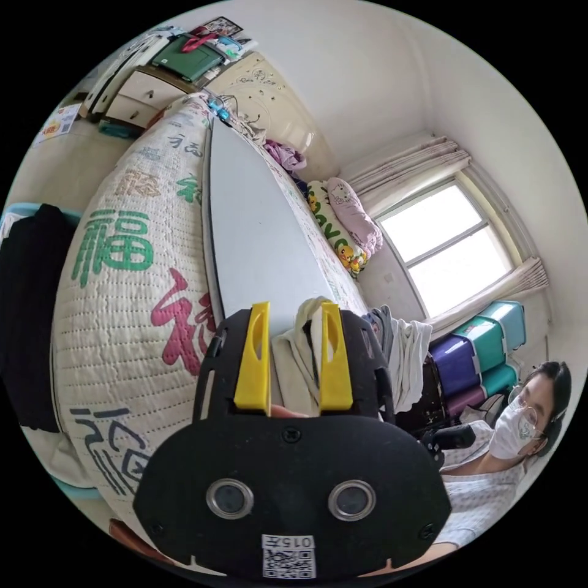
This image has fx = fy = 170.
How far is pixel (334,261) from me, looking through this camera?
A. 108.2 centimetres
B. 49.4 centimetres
A

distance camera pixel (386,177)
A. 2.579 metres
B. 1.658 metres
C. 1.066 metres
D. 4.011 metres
B

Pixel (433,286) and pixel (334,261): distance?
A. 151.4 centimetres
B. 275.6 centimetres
A

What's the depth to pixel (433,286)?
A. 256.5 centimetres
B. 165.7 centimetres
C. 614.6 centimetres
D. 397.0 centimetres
B

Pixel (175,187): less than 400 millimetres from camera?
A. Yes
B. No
A

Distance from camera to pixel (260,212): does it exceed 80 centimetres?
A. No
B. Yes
A

